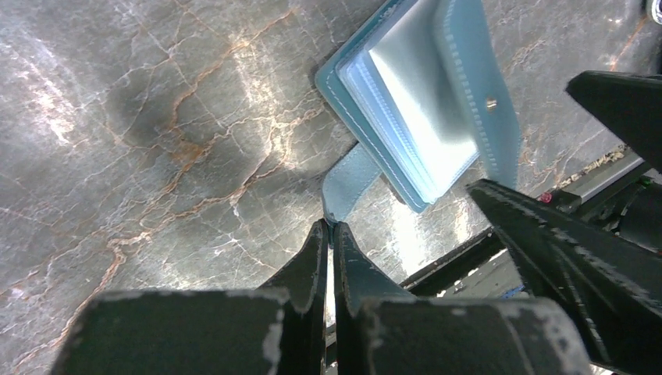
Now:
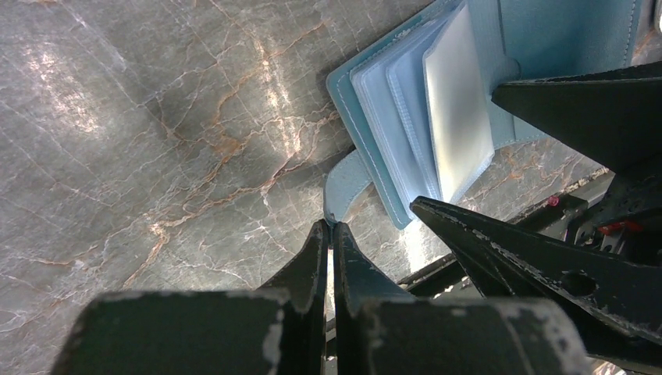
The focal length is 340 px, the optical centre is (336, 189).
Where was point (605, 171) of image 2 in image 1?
[597, 165]
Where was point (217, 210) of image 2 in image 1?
[180, 224]
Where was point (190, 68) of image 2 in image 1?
[136, 64]
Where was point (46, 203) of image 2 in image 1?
out of view
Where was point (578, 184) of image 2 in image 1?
[571, 179]
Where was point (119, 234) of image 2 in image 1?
[65, 257]
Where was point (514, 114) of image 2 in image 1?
moved
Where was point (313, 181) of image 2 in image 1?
[289, 188]
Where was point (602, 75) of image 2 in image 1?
moved
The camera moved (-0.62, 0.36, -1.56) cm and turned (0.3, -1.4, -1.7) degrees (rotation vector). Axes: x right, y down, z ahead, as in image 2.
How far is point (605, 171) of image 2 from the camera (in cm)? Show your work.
Same point in image 1: (597, 165)
Lens distortion: small
Without the rotation = (597, 165) rotated by (-0.3, 1.4, 1.7) degrees = (611, 174)
Parallax in x = 611 - 605 = 6 px, too small to triangulate
Depth by eye ≈ 31.4 cm
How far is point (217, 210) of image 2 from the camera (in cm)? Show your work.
Same point in image 1: (180, 224)
Lens distortion: small
Without the rotation = (180, 224) rotated by (-0.3, 1.4, 1.7) degrees = (189, 221)
Parallax in x = 189 - 217 = -28 px
Pixels from centre = 189 - 336 = -147 px
Depth = (focal length * move right - pixels from centre * move ahead) / parallax = (340 * (-0.62) - (-147) * (-1.56)) / (-28) = (-210.8 - 229.32) / (-28) = -440.12 / (-28) = 15.7 cm
